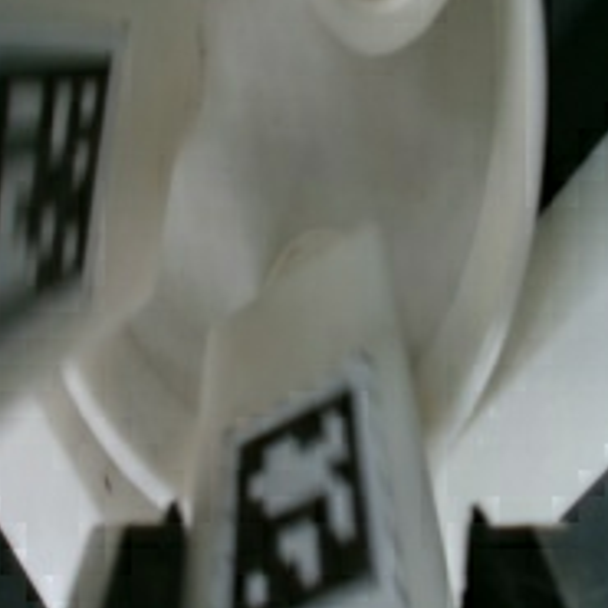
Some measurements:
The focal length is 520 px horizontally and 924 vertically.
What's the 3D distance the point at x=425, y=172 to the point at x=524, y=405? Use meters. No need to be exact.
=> 0.03
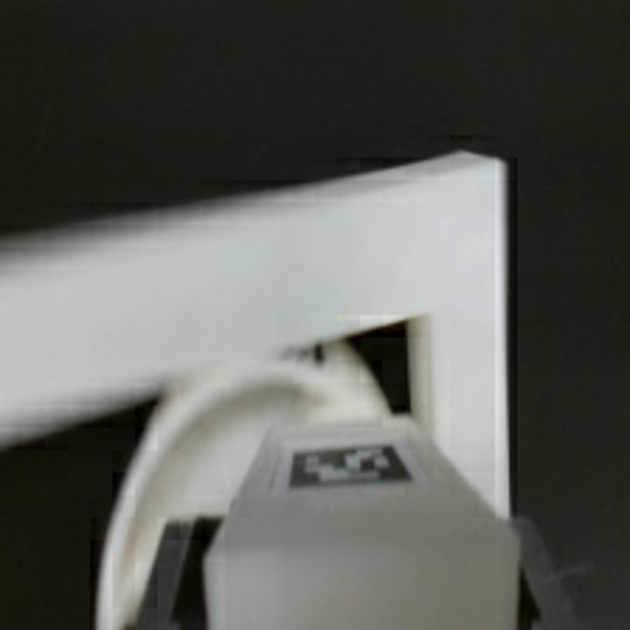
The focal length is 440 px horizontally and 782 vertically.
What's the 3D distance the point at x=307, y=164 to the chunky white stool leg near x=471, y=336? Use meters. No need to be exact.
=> 0.06
